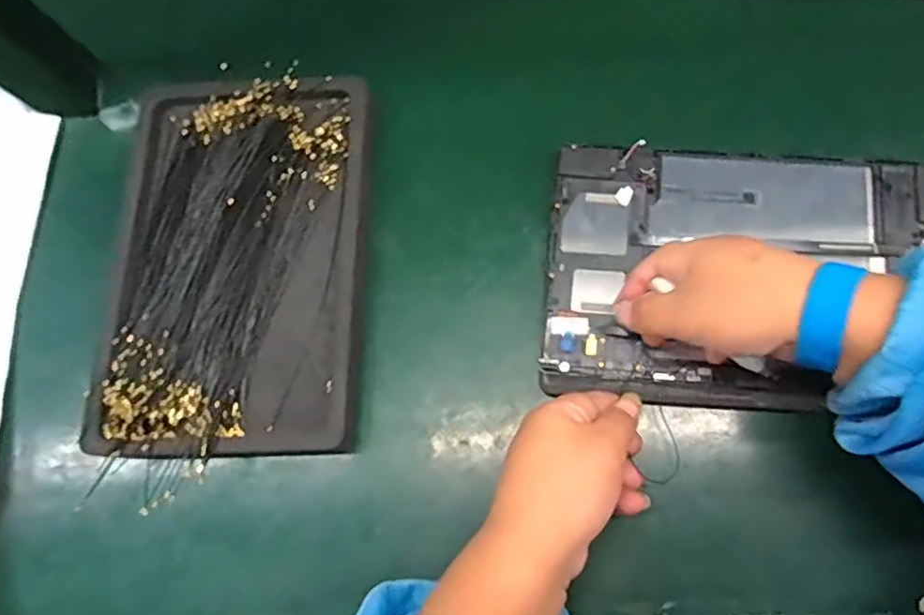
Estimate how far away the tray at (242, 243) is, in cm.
40.6
